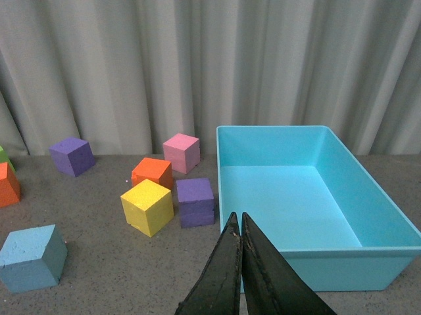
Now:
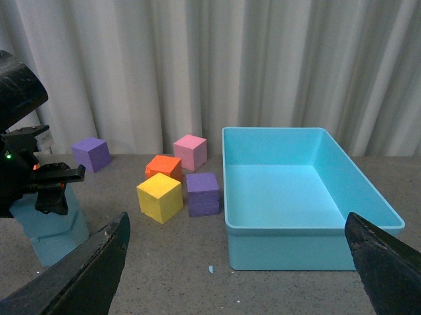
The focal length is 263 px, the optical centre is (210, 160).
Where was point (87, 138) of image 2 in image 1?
[67, 139]
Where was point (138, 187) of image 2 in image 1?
[122, 197]
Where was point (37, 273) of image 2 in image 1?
[5, 302]
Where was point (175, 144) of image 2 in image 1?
[164, 144]
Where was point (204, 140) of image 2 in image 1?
[197, 139]
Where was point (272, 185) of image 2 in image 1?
[271, 189]
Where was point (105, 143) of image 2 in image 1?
[87, 144]
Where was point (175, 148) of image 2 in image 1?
[165, 149]
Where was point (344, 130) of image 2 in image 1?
[347, 127]
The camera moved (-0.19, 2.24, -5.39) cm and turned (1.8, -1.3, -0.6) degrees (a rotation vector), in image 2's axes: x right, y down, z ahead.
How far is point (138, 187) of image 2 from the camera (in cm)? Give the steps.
Same point in image 1: (122, 197)
Lens distortion: small
With the camera's turn undone = (122, 197) rotated by (-1.8, 1.3, 0.6) degrees = (128, 204)
Disparity in y = 204 − 187 = 17 px
Pixels from centre = 204 − 160 = 44 px
Depth = (focal length × move down − pixels from centre × move ahead) ÷ disparity = (263 × 2.24 − 44 × (-5.39)) ÷ 17 = (589.12 − (-237.16)) ÷ 17 = 826.28 ÷ 17 = 48.6 cm
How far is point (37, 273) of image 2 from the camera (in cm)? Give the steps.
Same point in image 1: (5, 302)
Lens distortion: small
With the camera's turn undone = (5, 302) rotated by (-1.8, 1.3, 0.6) degrees = (9, 308)
Disparity in y = 308 − 273 = 35 px
Pixels from centre = 308 − 160 = 148 px
Depth = (focal length × move down − pixels from centre × move ahead) ÷ disparity = (263 × 2.24 − 148 × (-5.39)) ÷ 35 = (589.12 − (-797.72)) ÷ 35 = 1386.84 ÷ 35 = 39.6 cm
